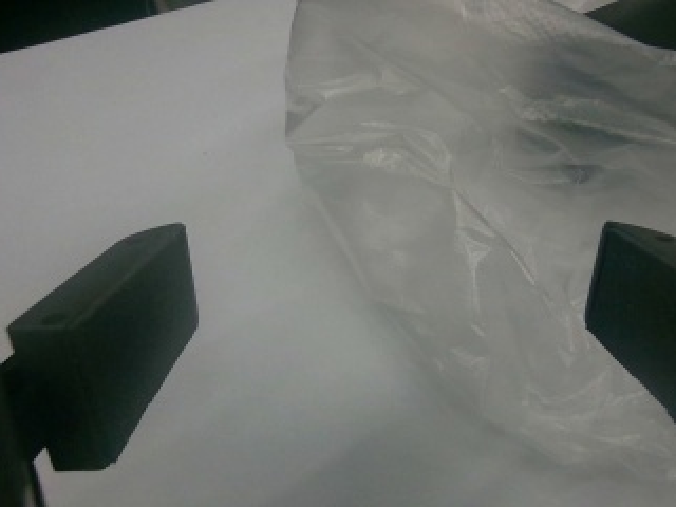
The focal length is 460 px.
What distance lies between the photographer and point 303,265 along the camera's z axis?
0.18 m

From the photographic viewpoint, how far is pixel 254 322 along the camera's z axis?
0.524ft

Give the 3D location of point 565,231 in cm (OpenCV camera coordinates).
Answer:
(7.4, -0.7, 14.5)

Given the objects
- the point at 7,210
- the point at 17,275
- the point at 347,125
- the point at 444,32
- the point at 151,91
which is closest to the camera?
the point at 444,32

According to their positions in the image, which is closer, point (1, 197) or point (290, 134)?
point (290, 134)

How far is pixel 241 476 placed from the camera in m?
0.12

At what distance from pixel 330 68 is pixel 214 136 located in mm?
115

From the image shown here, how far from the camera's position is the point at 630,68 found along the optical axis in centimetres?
10.1

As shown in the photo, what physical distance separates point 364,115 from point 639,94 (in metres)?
0.08

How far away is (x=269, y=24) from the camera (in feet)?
1.16

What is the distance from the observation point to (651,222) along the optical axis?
129 millimetres

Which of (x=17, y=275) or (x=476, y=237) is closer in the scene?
(x=476, y=237)

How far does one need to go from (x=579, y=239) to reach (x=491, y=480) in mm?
80

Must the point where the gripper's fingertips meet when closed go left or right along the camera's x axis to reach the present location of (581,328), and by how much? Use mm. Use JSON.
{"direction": "right", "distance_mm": 52}

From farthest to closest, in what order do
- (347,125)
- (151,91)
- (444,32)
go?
(151,91)
(347,125)
(444,32)

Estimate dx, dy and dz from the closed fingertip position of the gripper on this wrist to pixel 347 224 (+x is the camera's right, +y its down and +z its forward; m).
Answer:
(-0.012, -0.011, 0.041)

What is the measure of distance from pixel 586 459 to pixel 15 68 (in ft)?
1.31

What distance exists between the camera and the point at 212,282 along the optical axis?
17.4cm

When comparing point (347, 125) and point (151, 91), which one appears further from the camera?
point (151, 91)

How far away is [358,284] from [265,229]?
5.0cm

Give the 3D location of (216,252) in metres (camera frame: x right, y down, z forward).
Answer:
(-0.048, 0.000, 0.185)

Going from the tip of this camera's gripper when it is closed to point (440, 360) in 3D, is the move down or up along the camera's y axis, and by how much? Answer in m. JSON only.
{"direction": "down", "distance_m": 0.028}

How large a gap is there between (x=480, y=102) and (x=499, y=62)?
14 mm

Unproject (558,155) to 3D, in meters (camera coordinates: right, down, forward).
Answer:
(0.060, -0.027, 0.121)

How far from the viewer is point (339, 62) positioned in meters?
0.15

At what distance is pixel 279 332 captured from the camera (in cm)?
15.6

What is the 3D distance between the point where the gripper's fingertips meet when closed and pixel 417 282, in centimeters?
2.8
